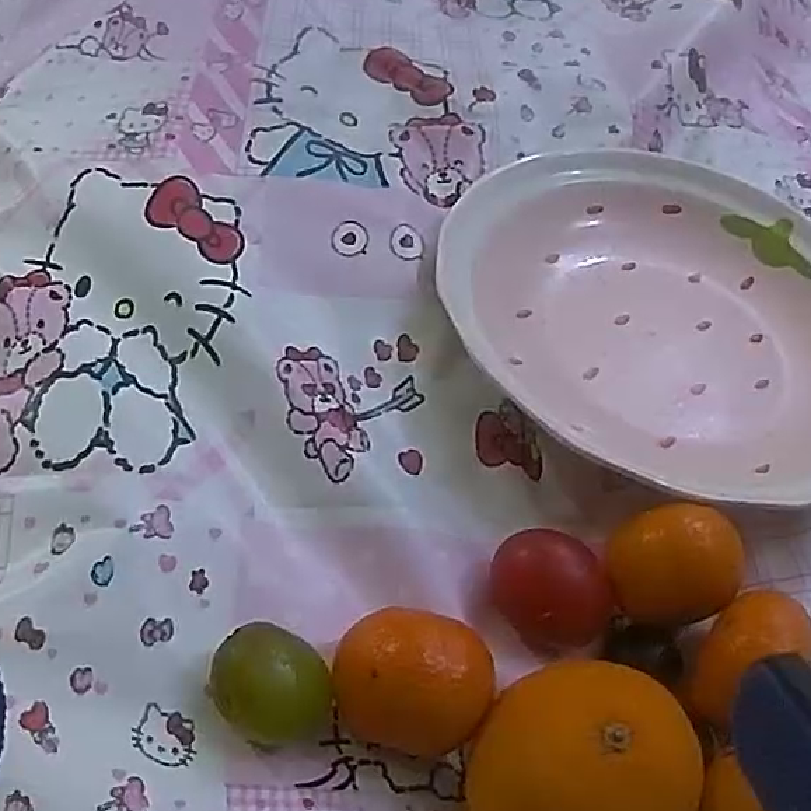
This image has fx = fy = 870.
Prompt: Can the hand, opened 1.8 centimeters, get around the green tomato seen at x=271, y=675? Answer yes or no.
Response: No

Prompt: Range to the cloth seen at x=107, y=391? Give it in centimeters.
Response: About 27.0 centimeters.

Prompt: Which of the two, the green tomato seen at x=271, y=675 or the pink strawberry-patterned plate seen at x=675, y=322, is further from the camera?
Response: It would be the pink strawberry-patterned plate.

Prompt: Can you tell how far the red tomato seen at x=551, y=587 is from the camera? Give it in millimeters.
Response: Close to 243 millimeters.

